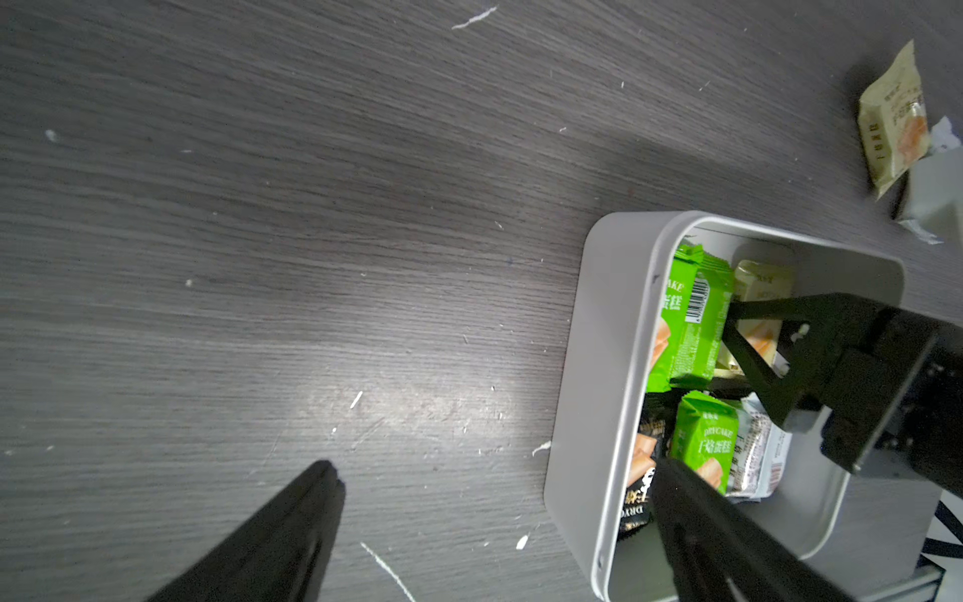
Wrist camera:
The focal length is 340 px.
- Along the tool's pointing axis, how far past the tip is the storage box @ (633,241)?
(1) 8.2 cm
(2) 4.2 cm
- 1
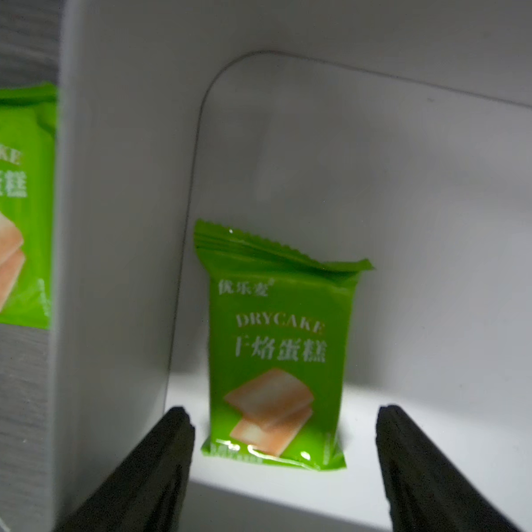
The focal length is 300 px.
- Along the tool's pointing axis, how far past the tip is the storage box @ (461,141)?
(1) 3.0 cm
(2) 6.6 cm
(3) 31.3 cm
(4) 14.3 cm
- 1
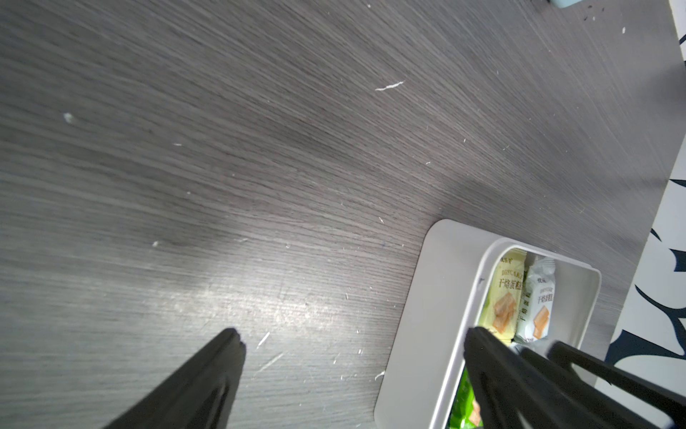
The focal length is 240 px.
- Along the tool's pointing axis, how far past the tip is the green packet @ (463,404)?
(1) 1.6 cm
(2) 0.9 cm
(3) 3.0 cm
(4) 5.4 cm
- 4
